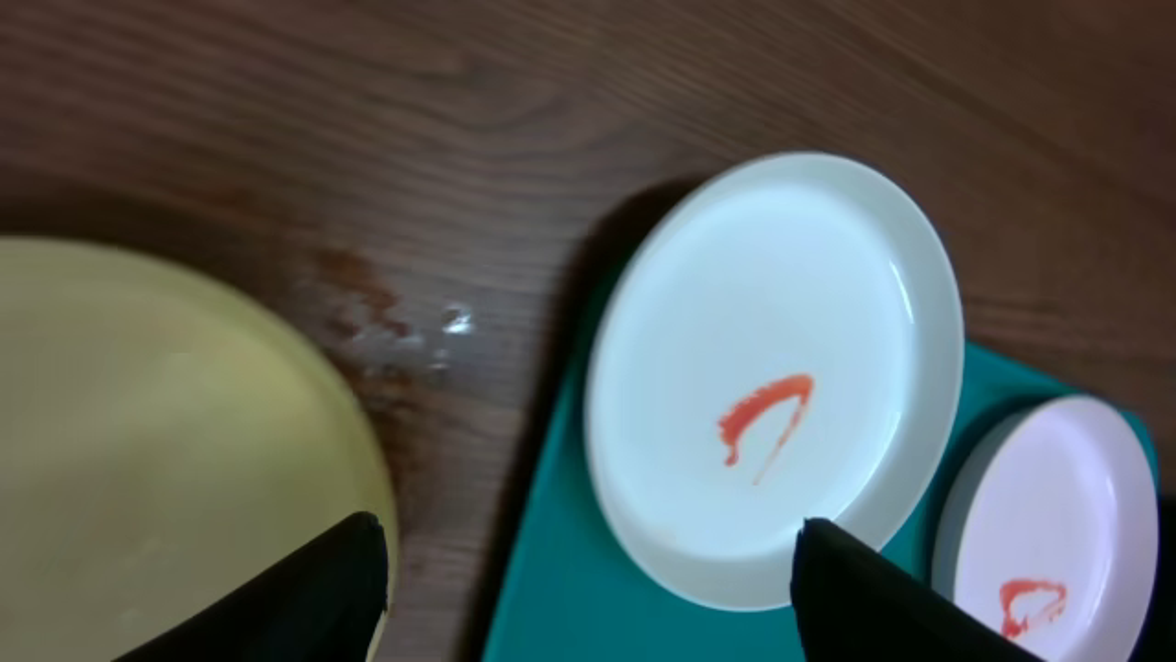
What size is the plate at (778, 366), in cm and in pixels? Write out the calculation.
Actual size ~ 18.9 cm
Opposite edges: (696, 602), (851, 162)
Apparent size = sqrt((851 - 696)**2 + (602 - 162)**2) = 467 px
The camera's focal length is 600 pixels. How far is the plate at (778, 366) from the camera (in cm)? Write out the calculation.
Depth = focal length * actual size / apparent size = 600 * 18.9 / 467 = 24.3 cm
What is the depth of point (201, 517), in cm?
18.9
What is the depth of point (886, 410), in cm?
28.6
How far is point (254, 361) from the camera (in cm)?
19.4
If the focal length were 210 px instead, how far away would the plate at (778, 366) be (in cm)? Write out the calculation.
Depth = focal length * actual size / apparent size = 210 * 18.9 / 467 = 8.5 cm
